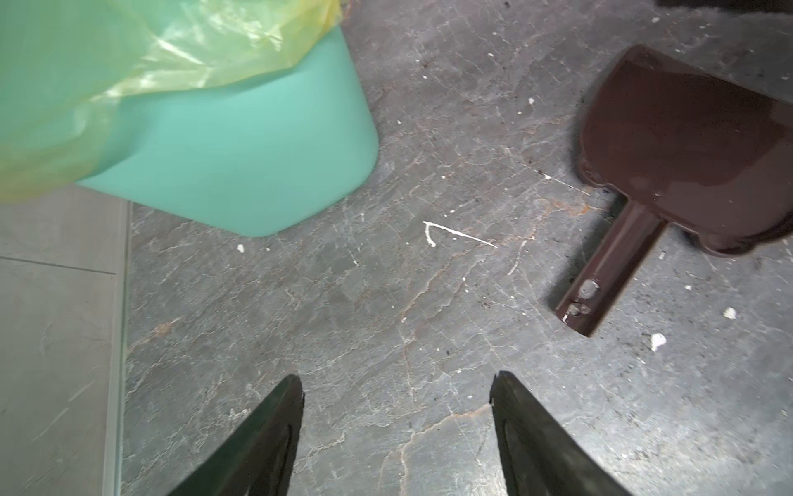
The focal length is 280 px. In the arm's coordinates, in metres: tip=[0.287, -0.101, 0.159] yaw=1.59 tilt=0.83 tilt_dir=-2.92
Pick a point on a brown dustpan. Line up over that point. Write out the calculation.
Brown dustpan: at (686, 145)
Where the gripper would land: (433, 363)
Error right in the image: about 0.222 m
Error up in the image: about 0.159 m
Image right, in the arm's axes = (cos(yaw), sin(yaw)) = (cos(1.59), sin(1.59)) = (-0.019, 1.000)
Image up, in the arm's axes = (-sin(yaw), cos(yaw)) = (-1.000, -0.019)
Move = error right * image right + error up * image up = 0.222 * (-0.019, 1.000) + 0.159 * (-1.000, -0.019) = (-0.163, 0.219) m
New position = tip + move = (0.287, -0.101) + (-0.163, 0.219) = (0.124, 0.118) m
Distance to move = sqrt((-0.163)^2 + 0.219^2) = 0.273 m
Already lined up (within 0.02 m)? 0.273 >= 0.02, so no
